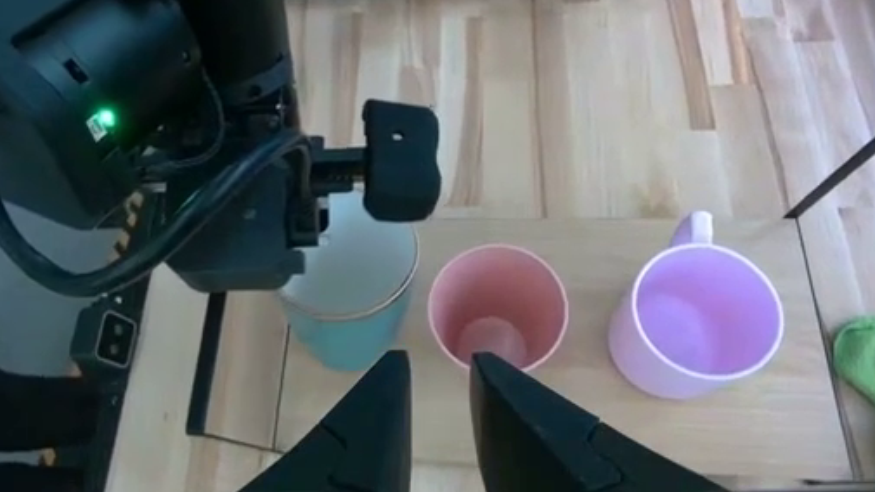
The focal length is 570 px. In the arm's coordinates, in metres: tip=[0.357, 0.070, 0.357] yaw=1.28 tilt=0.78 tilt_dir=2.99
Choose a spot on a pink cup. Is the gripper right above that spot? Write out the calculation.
Pink cup: at (494, 330)
Spot straight below the gripper: (478, 486)
Gap right in the image ≈ 0.018 m
Gap up in the image ≈ 0.108 m
Image right, in the arm's axes = (cos(yaw), sin(yaw)) = (cos(1.28), sin(1.28)) = (0.287, 0.958)
Image up, in the arm's axes = (-sin(yaw), cos(yaw)) = (-0.958, 0.287)
Move = gap right × image right + gap up × image up = 0.018 × (0.287, 0.958) + 0.108 × (-0.958, 0.287) = (-0.098, 0.048) m
Target = tip + move = (0.357, 0.070) + (-0.098, 0.048) = (0.259, 0.118) m
Distance to move = √((-0.098)² + 0.048²) = 0.109 m
Lined up (within 0.02 m)? 0.109 ≥ 0.02, so no
